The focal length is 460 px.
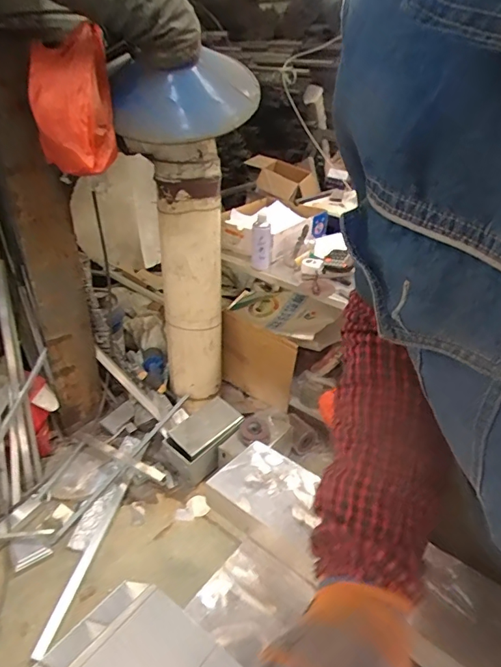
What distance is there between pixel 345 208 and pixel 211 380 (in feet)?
3.24

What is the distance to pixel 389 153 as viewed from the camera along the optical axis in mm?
255

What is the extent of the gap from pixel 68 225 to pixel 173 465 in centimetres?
88.2

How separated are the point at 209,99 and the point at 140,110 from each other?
0.20 metres

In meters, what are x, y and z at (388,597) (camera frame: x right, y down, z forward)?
(0.095, 0.182, 0.314)

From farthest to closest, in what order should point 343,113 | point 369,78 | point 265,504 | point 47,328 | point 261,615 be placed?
point 47,328 → point 265,504 → point 261,615 → point 343,113 → point 369,78

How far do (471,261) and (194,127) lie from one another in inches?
45.29

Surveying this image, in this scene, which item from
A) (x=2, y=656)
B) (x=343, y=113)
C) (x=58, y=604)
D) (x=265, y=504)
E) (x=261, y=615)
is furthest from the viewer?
(x=58, y=604)

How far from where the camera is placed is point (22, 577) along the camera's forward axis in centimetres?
121.1

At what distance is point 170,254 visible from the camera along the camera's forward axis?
144.1cm

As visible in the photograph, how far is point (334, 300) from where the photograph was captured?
1429mm

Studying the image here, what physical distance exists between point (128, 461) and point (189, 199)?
881mm

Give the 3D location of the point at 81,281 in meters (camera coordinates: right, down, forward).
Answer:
(-0.542, -0.167, 1.454)

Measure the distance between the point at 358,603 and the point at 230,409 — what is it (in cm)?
130.9

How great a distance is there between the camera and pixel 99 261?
2.50 metres

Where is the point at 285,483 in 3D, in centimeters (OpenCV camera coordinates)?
(4.3, 18.4, 55.9)

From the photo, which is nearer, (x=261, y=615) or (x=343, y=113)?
(x=343, y=113)

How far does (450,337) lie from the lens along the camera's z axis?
24.1 centimetres

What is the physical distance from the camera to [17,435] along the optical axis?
145.3 cm

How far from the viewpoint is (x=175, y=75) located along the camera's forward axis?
1125 mm

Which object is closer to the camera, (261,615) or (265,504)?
(261,615)

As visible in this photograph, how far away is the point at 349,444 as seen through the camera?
0.39 m

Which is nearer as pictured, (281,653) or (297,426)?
(281,653)
